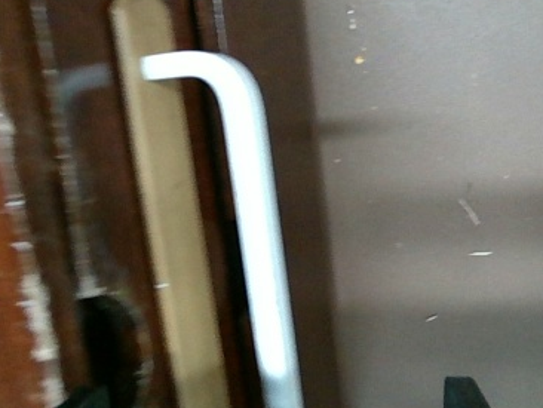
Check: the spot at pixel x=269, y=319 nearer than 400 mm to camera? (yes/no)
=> Yes.
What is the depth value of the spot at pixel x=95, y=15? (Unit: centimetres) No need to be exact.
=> 15 cm.
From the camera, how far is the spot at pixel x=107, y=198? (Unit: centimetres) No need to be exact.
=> 16 cm.
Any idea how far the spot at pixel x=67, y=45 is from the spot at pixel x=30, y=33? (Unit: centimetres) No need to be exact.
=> 1 cm.
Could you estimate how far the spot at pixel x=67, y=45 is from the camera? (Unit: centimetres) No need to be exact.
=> 14 cm.
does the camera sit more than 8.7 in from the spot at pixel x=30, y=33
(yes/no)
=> No.
